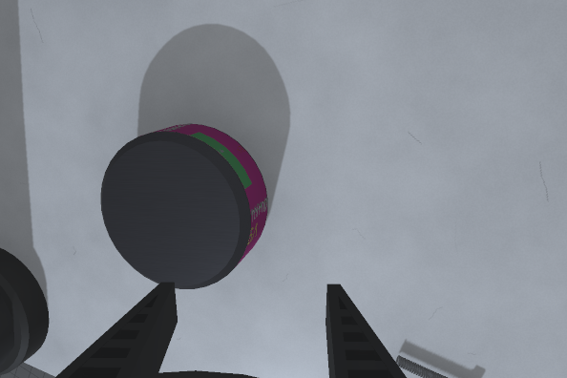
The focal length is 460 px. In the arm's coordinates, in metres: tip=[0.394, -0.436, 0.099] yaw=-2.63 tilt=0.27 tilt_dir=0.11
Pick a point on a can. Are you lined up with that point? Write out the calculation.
Can: pixel (183, 204)
Spot straight below the gripper: (325, 197)
Error right in the image ≈ -0.065 m
Error up in the image ≈ 0.001 m
Image right, in the arm's axes = (cos(yaw), sin(yaw)) = (cos(-2.63), sin(-2.63)) = (-0.872, -0.490)
Image up, in the arm's axes = (-sin(yaw), cos(yaw)) = (0.490, -0.872)
Move = error right · image right + error up · image up = -0.065 · (-0.872, -0.490) + 0.001 · (0.490, -0.872) = (0.057, 0.031) m
New position = tip + move = (0.394, -0.436) + (0.057, 0.031) = (0.451, -0.405) m
Distance to move = √(0.057² + 0.031²) = 0.065 m
Lined up (within 0.02 m)? 0.065 ≥ 0.02, so no
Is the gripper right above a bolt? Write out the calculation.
Bolt: pixel (429, 374)
Spot straight below the gripper: (325, 197)
Error right in the image ≈ 0.061 m
Error up in the image ≈ -0.092 m
Image right, in the arm's axes = (cos(yaw), sin(yaw)) = (cos(-2.63), sin(-2.63)) = (-0.872, -0.490)
Image up, in the arm's axes = (-sin(yaw), cos(yaw)) = (0.490, -0.872)
Move = error right · image right + error up · image up = 0.061 · (-0.872, -0.490) + (-0.092) · (0.490, -0.872) = (-0.098, 0.050) m
New position = tip + move = (0.394, -0.436) + (-0.098, 0.050) = (0.296, -0.386) m
Distance to move = √((-0.098)² + 0.050²) = 0.110 m
Lined up (within 0.02 m)? 0.110 ≥ 0.02, so no
